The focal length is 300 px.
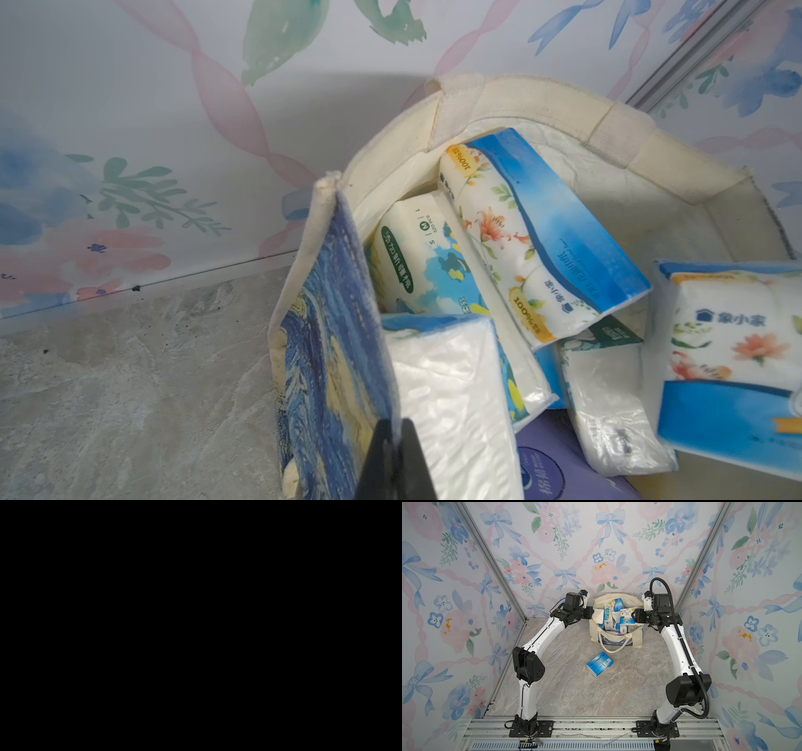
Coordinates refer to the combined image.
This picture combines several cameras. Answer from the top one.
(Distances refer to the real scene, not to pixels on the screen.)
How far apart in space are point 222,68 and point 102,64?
66 millimetres

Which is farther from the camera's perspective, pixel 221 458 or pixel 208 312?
pixel 208 312

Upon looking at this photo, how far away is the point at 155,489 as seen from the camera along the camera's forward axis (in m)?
0.250

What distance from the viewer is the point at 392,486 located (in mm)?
69

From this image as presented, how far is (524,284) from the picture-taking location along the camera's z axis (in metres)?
0.176

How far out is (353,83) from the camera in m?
0.275

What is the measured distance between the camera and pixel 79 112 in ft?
0.649

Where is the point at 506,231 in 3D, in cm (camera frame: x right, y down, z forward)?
(6.4, -1.0, 18.6)

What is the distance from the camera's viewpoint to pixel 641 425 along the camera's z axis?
7.62 inches

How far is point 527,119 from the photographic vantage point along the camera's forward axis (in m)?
0.230

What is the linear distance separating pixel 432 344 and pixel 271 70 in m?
0.232

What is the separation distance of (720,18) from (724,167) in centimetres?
36.6

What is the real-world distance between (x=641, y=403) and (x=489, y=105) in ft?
0.666

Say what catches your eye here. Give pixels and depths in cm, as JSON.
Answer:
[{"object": "lavender pack", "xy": [575, 486], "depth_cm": 18.8}]

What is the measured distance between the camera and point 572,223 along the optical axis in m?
0.186

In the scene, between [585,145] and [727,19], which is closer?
[585,145]

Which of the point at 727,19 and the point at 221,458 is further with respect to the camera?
the point at 727,19

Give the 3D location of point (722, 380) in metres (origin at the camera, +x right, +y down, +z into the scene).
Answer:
(0.160, 0.061, 0.152)
